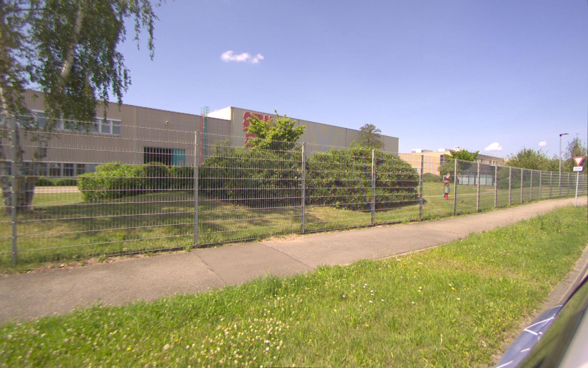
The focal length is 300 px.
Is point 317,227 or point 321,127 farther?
point 321,127

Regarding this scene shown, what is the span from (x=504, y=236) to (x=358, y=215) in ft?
12.6

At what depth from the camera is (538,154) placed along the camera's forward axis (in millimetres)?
37557

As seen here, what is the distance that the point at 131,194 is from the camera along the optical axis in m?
9.52

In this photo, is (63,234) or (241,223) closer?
(63,234)

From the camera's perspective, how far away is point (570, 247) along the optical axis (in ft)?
20.4

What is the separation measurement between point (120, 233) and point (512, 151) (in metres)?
48.6

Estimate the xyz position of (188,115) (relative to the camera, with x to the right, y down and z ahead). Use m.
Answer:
(-15.15, -9.34, 45.21)

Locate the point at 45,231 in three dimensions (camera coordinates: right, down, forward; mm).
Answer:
(-4483, 910, 5581)

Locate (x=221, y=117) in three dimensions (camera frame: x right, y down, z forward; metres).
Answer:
(-11.74, -10.33, 51.99)

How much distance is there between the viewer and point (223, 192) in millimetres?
8770

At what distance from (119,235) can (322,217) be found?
526 cm

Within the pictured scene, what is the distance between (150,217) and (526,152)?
4698cm

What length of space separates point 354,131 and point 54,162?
187 ft

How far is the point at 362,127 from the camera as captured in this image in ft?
233

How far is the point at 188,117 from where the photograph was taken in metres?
45.2

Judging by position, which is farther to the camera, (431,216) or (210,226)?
(431,216)

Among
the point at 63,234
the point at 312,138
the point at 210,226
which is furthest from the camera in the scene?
the point at 312,138

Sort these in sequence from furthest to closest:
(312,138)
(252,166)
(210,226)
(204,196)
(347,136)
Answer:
(347,136)
(312,138)
(252,166)
(204,196)
(210,226)

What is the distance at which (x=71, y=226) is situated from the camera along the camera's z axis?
19.4 ft

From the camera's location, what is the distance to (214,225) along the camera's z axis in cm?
699

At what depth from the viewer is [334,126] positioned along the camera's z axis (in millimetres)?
67160

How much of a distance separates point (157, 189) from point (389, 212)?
7892mm
